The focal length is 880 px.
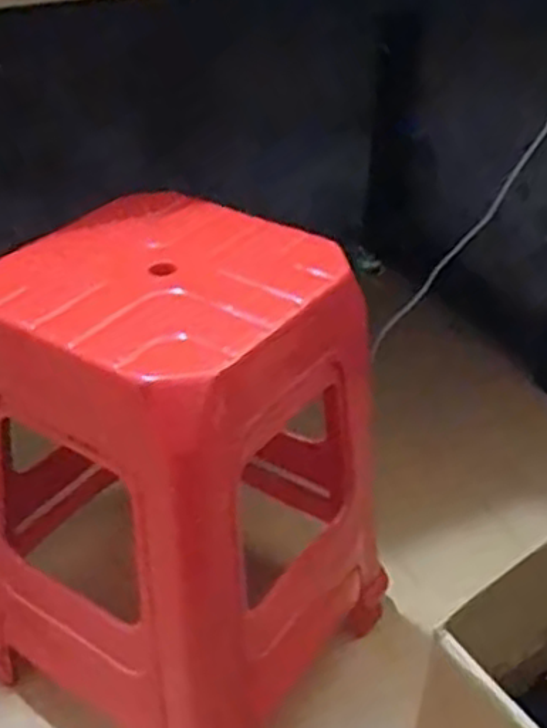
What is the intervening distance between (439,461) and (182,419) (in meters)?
0.997

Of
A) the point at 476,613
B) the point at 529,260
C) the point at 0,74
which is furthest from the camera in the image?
the point at 529,260

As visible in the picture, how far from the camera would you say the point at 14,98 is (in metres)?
0.939

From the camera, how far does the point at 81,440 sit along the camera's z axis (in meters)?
0.757

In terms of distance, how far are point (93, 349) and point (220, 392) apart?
109 millimetres

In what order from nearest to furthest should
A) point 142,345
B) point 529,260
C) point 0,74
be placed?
point 142,345 → point 0,74 → point 529,260

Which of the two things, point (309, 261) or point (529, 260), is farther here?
point (529, 260)

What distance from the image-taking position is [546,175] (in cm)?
132.2

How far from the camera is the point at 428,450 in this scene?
1600mm

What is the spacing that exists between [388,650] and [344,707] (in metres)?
0.089

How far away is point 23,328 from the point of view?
725 mm

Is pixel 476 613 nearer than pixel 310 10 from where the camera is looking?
Yes

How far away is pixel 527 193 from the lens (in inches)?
52.91

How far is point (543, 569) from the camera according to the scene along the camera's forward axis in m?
0.827

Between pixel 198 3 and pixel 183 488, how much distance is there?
460 millimetres

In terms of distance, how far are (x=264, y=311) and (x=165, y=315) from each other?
83 mm

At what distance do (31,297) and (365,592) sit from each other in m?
0.539

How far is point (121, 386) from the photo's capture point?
2.271 ft

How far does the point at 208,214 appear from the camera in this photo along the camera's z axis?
34.59 inches

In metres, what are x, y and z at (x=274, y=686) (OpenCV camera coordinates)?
(0.001, 0.310, 0.854)

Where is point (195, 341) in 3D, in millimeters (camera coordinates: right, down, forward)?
(-63, -18, 704)

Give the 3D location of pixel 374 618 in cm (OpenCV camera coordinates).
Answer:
(12.0, 30.5, 107.0)

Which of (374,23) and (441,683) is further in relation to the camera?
(374,23)
